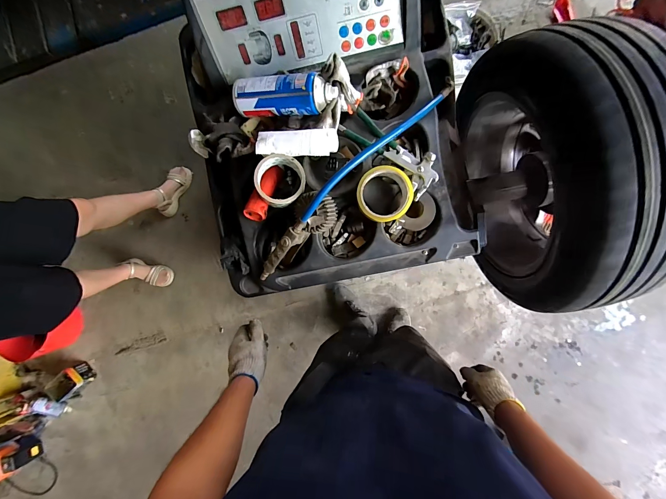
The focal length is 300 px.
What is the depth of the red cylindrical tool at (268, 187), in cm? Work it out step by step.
Edges: (274, 166), (251, 220)
Real size across the view ~ 11.1 cm
Size in the image = sqrt((274 - 251)**2 + (220 - 166)**2) = 59 px
Depth = focal length * real size / size in the image = 300 * 11.1 / 59 = 56.4 cm
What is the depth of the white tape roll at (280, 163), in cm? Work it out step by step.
Edges: (279, 154), (279, 208)
Real size across the view ~ 9.5 cm
Size in the image = 208 - 154 = 54 px
Depth = focal length * real size / size in the image = 300 * 9.5 / 54 = 52.8 cm
